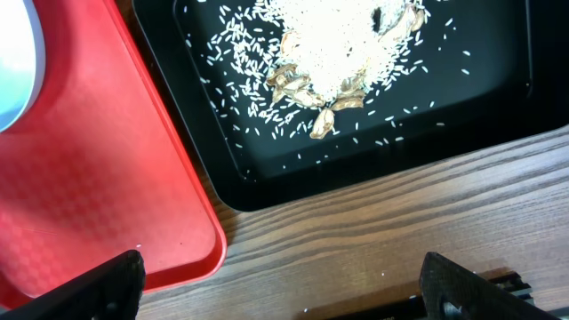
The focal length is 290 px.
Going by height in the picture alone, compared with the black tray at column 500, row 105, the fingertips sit lower.
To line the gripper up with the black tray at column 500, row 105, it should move 17.2cm right and 1.6cm up.
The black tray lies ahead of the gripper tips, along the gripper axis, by 15.2cm.
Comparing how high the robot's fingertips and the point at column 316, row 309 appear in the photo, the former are higher.
